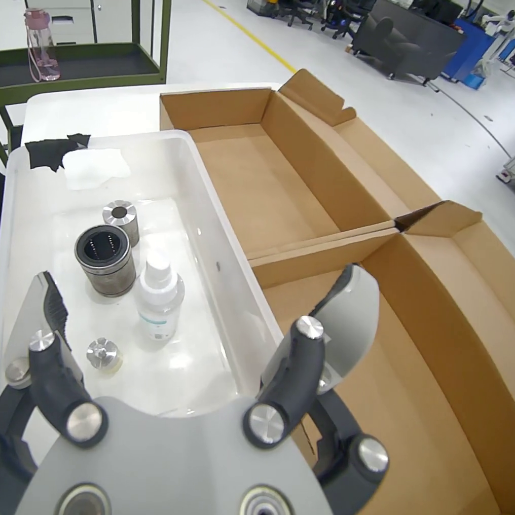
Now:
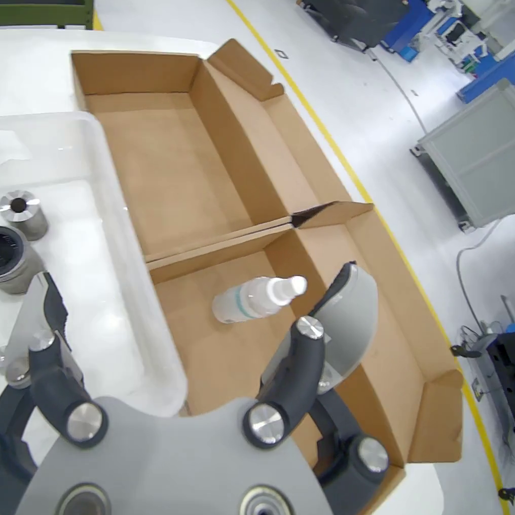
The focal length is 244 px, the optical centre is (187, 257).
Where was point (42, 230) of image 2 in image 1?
[135, 238]
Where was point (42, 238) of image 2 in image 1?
[136, 245]
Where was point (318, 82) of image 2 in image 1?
[379, 118]
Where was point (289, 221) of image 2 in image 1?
[393, 225]
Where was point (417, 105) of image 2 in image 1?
[494, 130]
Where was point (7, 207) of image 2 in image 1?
[109, 215]
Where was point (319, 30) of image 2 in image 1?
[372, 71]
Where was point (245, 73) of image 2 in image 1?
[316, 100]
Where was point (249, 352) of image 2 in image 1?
[358, 379]
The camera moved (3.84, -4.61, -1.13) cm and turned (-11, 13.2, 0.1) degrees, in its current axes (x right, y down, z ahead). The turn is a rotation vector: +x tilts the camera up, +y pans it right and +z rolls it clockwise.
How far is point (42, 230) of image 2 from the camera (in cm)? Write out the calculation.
In image 1: (135, 238)
Lens distortion: small
With the camera's turn undone = (135, 238) rotated by (11, -13.2, -0.1) degrees = (69, 186)
Parallax in y = 186 - 230 = -44 px
Pixels from centre = 186 - 257 = -71 px
Depth = (focal length · move down - pixels from centre · move ahead) / parallax = (244 · (-4.61) - (-71) · (-1.13)) / (-44) = (-1124.84 - 80.23) / (-44) = -1205.07 / (-44) = 27.4 cm
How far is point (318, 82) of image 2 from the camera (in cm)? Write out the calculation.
In image 1: (379, 118)
Lens distortion: too large to triangulate
Depth ≈ 194.3 cm
